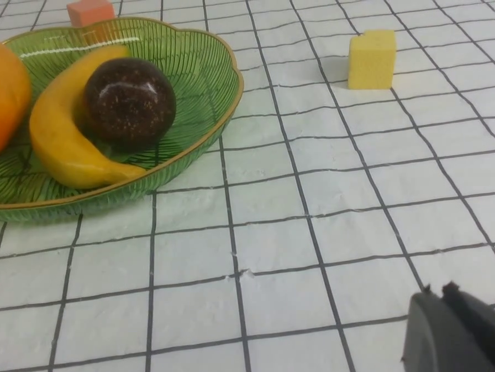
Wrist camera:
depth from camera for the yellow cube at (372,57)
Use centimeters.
39.0cm.
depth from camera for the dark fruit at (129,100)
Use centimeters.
33.2cm.
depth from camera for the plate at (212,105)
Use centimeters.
39.2cm.
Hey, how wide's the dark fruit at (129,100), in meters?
0.061m.
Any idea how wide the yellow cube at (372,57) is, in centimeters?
3.5cm.
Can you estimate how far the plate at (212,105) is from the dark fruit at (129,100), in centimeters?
8.0cm.
